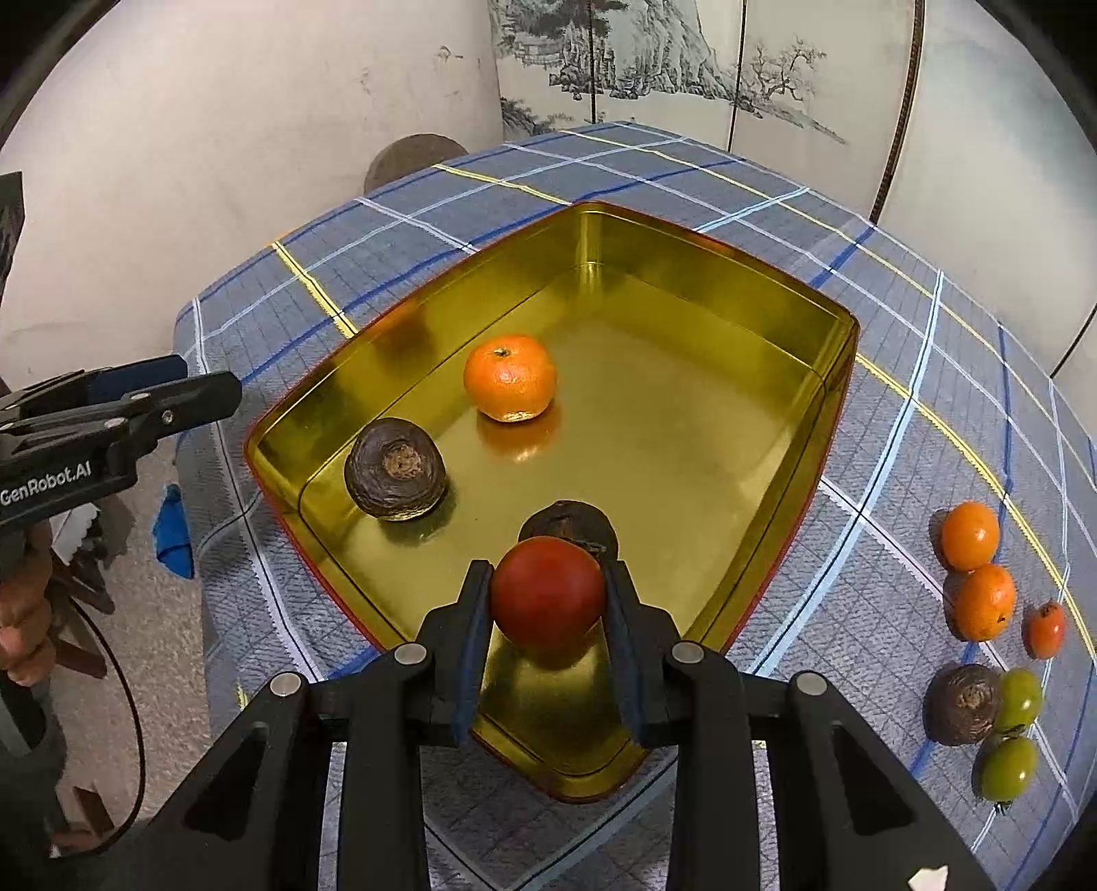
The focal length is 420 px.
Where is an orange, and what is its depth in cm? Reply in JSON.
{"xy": [509, 375], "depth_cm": 16.9}
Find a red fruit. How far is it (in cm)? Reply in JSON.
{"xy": [547, 591], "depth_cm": 10.1}
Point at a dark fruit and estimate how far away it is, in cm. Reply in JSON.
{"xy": [570, 526], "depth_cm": 13.8}
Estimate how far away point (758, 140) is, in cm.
69.7
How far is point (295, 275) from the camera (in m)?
0.297
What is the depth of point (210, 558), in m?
0.160
